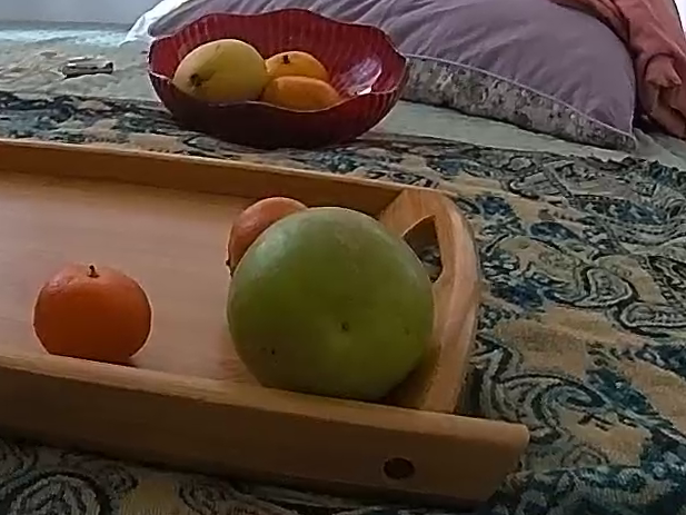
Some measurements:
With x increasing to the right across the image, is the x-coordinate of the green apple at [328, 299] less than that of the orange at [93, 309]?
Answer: No.
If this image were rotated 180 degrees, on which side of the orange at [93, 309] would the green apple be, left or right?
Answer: Left.
